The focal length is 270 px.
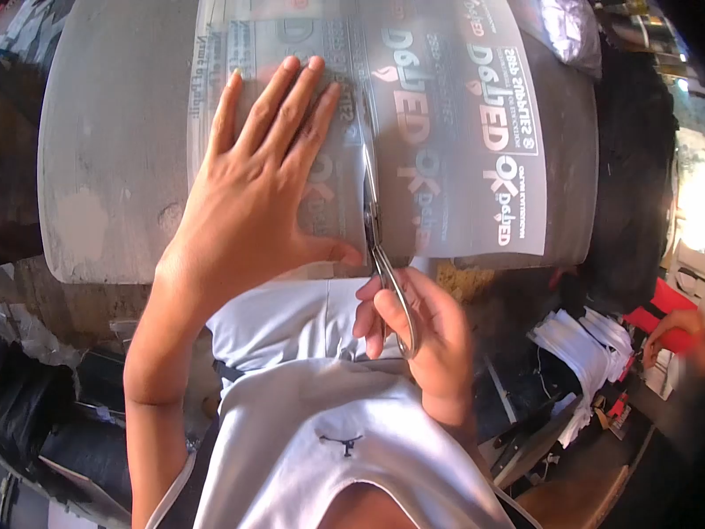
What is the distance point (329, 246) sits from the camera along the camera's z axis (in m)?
0.22

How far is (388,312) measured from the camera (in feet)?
0.67

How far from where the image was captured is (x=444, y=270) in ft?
4.26

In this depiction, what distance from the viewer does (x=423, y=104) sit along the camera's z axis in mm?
211

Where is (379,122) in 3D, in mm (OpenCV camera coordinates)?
(25, -118, 206)

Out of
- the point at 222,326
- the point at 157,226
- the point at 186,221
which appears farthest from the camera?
the point at 222,326

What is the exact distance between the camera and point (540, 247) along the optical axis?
24.2cm

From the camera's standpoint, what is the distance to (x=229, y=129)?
17.5cm

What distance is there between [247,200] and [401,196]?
13.1 centimetres

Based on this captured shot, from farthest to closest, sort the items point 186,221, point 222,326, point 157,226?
1. point 222,326
2. point 157,226
3. point 186,221

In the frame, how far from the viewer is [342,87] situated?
200mm

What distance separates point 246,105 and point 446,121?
0.588ft

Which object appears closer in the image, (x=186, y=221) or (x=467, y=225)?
(x=186, y=221)

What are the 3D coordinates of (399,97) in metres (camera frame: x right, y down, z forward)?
(0.044, -0.145, 0.205)

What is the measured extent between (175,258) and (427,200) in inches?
8.19

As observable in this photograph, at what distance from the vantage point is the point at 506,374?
5.246ft

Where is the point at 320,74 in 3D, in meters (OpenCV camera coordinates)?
(-0.022, -0.154, 0.181)

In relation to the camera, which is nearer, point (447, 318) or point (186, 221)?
point (186, 221)

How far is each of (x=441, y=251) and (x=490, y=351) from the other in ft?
5.31

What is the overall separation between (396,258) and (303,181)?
12.6 centimetres

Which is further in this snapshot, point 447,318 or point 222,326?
point 222,326

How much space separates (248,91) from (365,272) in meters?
0.19

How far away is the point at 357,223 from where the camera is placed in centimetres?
24.0
